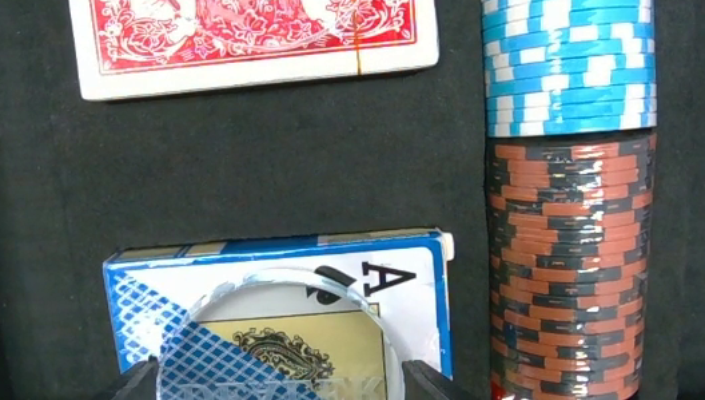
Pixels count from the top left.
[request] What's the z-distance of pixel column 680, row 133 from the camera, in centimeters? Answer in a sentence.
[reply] The depth of pixel column 680, row 133 is 15.7 cm.
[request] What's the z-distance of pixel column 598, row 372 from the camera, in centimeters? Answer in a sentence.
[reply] The depth of pixel column 598, row 372 is 14.9 cm.
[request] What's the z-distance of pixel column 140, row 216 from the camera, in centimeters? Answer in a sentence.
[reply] The depth of pixel column 140, row 216 is 15.3 cm.
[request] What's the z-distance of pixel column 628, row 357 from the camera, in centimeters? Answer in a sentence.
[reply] The depth of pixel column 628, row 357 is 15.2 cm.
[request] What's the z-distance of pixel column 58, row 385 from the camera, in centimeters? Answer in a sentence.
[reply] The depth of pixel column 58, row 385 is 18.4 cm.
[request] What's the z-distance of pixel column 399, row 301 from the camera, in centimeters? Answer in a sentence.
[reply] The depth of pixel column 399, row 301 is 15.1 cm.
